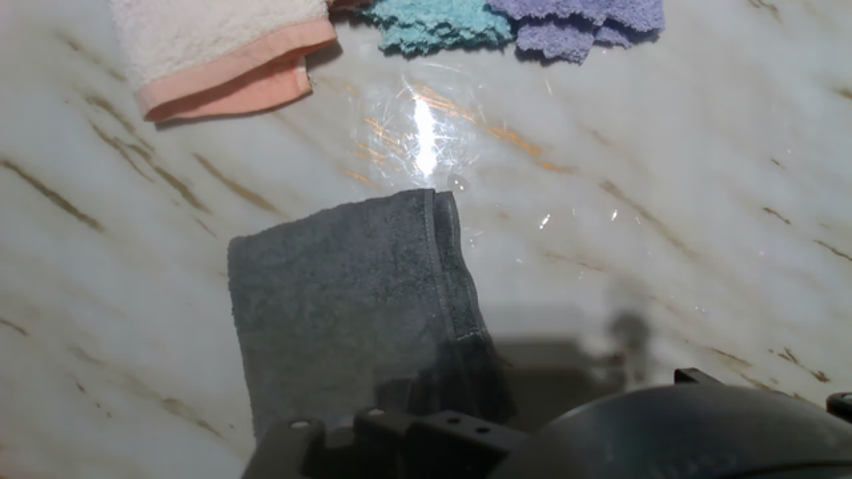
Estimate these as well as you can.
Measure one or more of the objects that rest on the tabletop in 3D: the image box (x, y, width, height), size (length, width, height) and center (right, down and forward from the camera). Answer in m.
dark gray towel: [229, 190, 284, 248], [0.166, 0.162, 0.044], [-0.039, 0.058, 0.410] m

